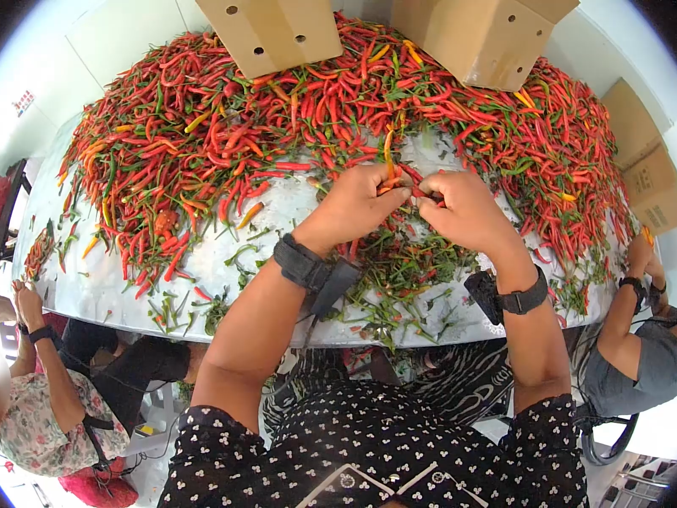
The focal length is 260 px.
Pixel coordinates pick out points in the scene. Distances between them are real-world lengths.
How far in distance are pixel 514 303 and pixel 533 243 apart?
220mm

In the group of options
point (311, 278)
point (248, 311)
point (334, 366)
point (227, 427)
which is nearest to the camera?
point (227, 427)

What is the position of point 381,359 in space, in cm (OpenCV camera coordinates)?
(17.2, 41.8, 97.1)

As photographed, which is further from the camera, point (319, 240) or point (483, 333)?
point (483, 333)

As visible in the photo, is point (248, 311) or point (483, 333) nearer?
point (248, 311)

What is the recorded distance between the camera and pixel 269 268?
260mm

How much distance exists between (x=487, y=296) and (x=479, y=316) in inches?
3.17

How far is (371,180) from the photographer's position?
0.258m

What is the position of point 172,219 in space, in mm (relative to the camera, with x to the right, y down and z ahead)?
(-250, -55, 334)

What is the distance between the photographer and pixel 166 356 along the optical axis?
0.612m

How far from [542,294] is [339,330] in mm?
245

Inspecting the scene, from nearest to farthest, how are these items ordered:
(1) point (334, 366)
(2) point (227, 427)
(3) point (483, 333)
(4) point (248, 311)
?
(2) point (227, 427) → (4) point (248, 311) → (3) point (483, 333) → (1) point (334, 366)

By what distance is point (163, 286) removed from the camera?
12.62 inches

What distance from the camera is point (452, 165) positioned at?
396 millimetres

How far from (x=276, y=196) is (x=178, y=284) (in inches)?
7.56

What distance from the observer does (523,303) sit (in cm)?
21.7

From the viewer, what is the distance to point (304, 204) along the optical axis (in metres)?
0.359

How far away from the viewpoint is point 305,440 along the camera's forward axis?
21.1 cm

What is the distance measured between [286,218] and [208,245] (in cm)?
12.1

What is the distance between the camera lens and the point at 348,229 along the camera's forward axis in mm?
261

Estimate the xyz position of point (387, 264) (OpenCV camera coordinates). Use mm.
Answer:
(63, 13, 334)

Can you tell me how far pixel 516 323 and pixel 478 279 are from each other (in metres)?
0.072

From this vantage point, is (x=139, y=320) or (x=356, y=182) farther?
(x=139, y=320)
